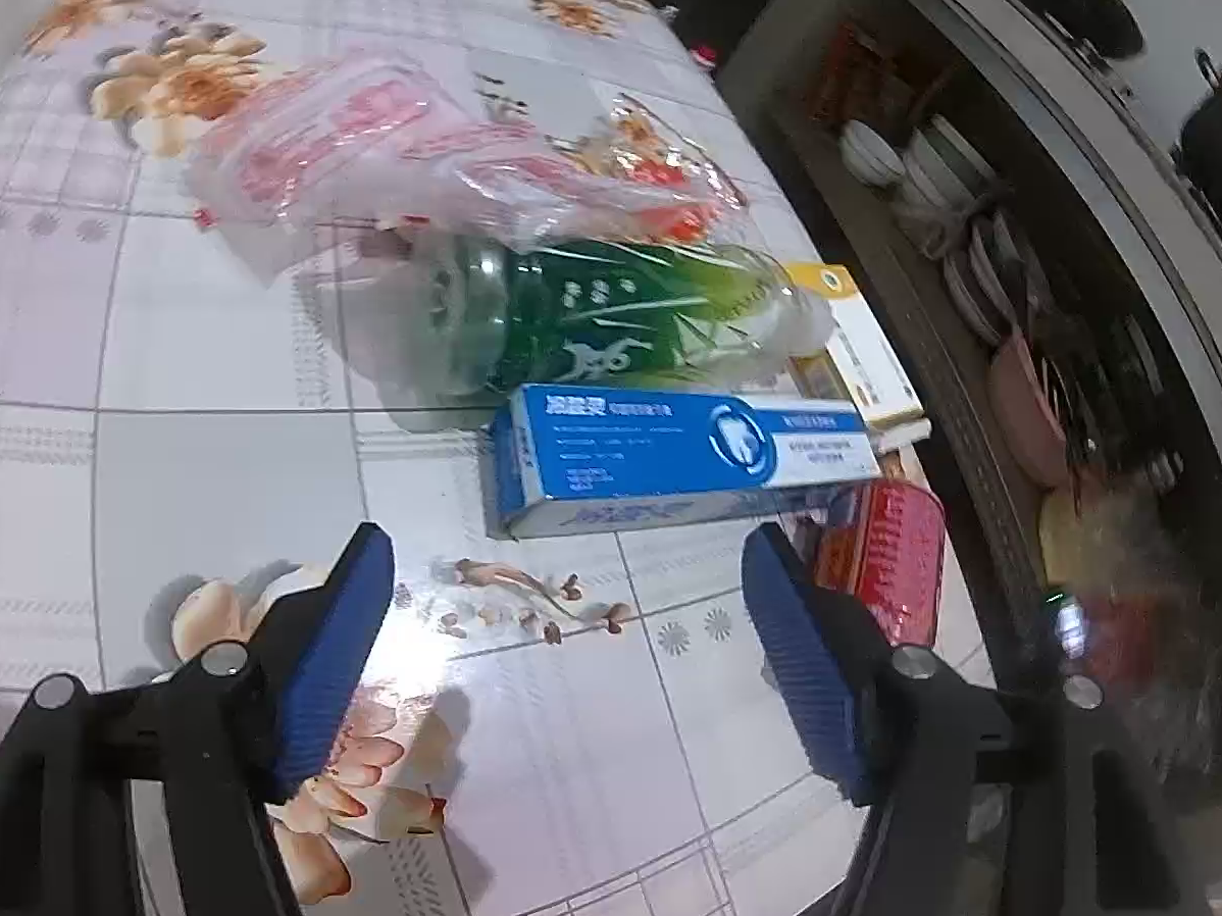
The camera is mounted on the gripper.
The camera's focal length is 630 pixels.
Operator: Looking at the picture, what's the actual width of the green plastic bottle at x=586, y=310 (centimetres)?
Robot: 5.6 centimetres
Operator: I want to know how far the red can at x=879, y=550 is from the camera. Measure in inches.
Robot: 9.4 inches
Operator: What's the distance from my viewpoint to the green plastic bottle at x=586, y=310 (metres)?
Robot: 0.223 metres
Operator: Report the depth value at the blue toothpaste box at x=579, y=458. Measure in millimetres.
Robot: 221 millimetres
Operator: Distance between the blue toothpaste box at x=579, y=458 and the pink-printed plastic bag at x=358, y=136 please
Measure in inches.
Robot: 6.0 inches
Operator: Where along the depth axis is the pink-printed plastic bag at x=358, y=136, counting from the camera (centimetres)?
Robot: 22.6 centimetres
